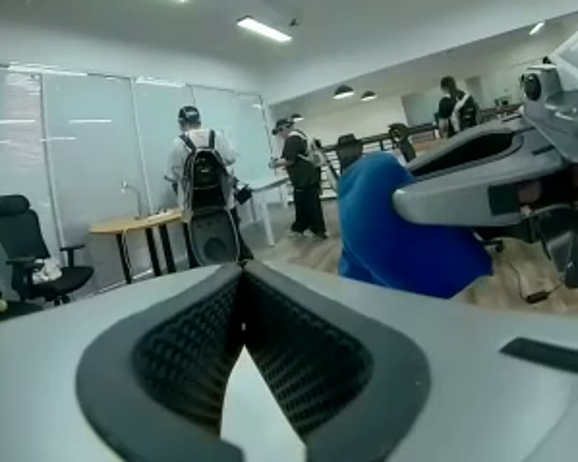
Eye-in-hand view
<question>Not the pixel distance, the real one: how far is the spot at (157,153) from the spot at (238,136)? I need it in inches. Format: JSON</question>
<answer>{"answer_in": 68.9}</answer>
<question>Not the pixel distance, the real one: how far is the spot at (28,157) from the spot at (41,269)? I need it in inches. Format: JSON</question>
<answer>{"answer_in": 40.4}</answer>
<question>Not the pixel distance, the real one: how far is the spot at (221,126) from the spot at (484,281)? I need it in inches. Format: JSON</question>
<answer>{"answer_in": 151.6}</answer>
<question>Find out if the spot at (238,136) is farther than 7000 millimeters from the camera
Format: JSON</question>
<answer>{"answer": false}</answer>
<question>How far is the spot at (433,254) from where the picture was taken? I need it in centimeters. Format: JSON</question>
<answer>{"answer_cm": 20.5}</answer>
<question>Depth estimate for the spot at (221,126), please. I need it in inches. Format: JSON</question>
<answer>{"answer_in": 167.4}</answer>
